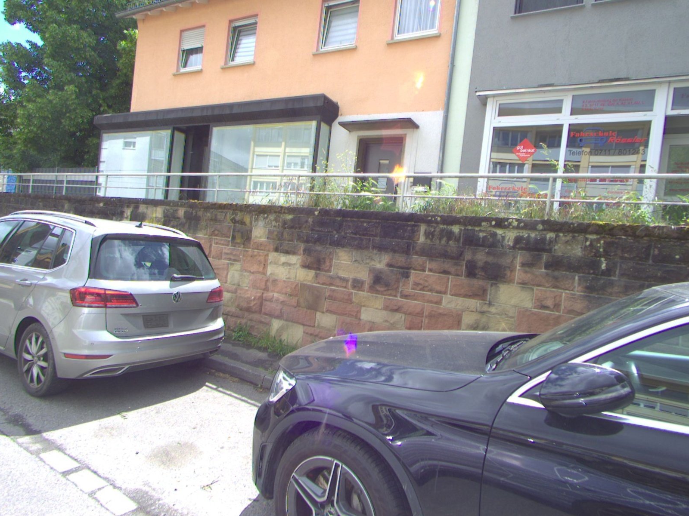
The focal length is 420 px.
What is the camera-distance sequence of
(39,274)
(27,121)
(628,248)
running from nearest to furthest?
(628,248) < (39,274) < (27,121)

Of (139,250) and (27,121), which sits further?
(27,121)

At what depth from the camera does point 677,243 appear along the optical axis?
338 cm

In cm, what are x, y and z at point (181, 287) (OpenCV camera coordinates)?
(-157, 27, 413)

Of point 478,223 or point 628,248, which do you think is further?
point 478,223

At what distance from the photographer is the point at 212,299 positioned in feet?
15.7

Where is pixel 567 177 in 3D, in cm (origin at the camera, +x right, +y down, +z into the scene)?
(211, -73, 397)

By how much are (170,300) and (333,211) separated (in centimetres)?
208

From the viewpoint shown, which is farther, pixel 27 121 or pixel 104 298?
pixel 27 121

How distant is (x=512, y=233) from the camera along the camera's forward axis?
4.09 meters

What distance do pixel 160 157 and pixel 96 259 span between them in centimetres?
970

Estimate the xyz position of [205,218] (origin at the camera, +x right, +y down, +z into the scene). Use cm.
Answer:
(-207, -57, 643)

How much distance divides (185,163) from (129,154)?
244 cm

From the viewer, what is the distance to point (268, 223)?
5773 mm

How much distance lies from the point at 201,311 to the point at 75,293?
3.74 feet

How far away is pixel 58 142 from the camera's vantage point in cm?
1478

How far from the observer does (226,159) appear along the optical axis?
11.6 metres

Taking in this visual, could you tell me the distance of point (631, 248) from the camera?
3507 millimetres

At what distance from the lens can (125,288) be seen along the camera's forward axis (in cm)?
373

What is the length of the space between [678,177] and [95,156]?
652 inches

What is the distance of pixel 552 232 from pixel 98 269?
404 centimetres

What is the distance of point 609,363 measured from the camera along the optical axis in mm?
2586

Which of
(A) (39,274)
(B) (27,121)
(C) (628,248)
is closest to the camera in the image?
(C) (628,248)
